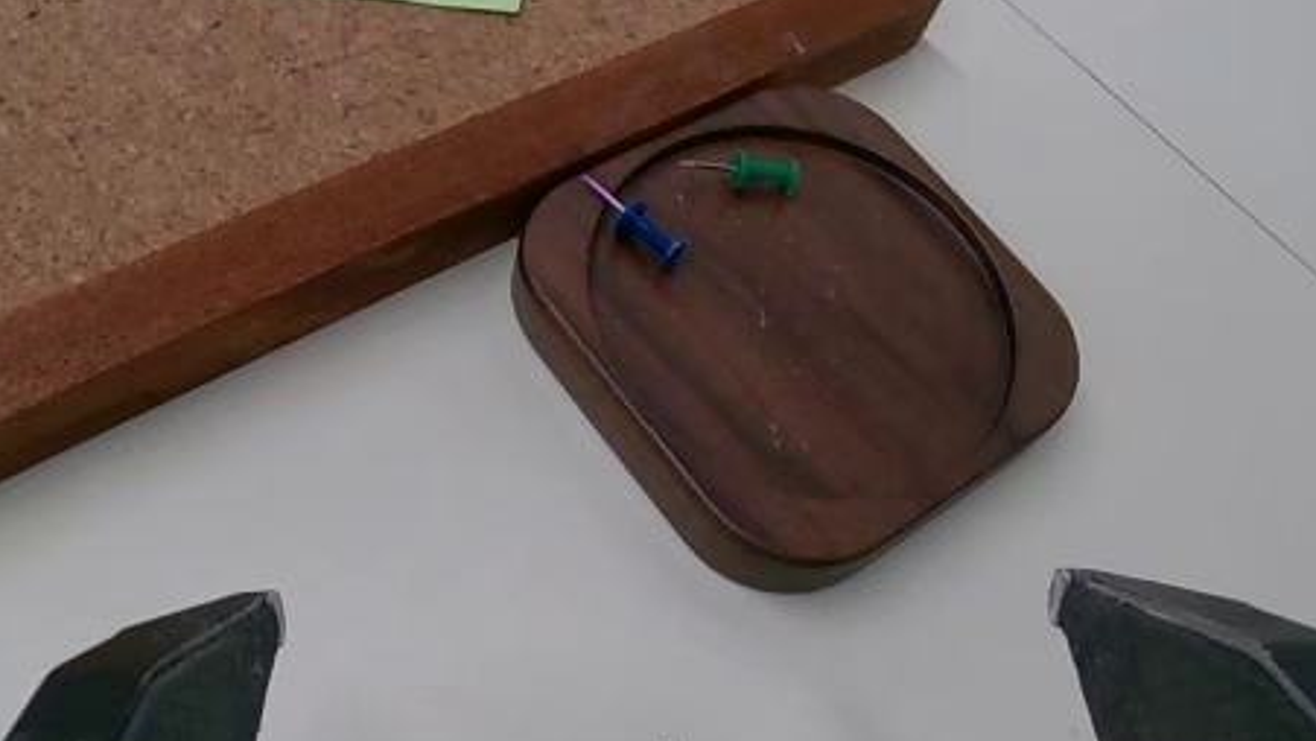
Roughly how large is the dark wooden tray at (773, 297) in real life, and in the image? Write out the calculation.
Actual size ~ 8.7 cm
Endpoints: (654, 144), (939, 510)
Size in pixels = sqrt((939 - 654)**2 + (510 - 144)**2) = 464 px
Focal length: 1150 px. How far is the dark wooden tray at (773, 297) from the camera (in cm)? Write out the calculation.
Depth = focal length * actual size / size in pixels = 1150 * 8.7 / 464 = 21.6 cm
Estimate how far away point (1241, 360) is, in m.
0.236
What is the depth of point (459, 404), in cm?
20.2
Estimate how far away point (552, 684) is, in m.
0.182
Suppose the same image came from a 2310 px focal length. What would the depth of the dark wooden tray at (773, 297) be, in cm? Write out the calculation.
Depth = focal length * actual size / size in pixels = 2310 * 8.7 / 464 = 43.3 cm
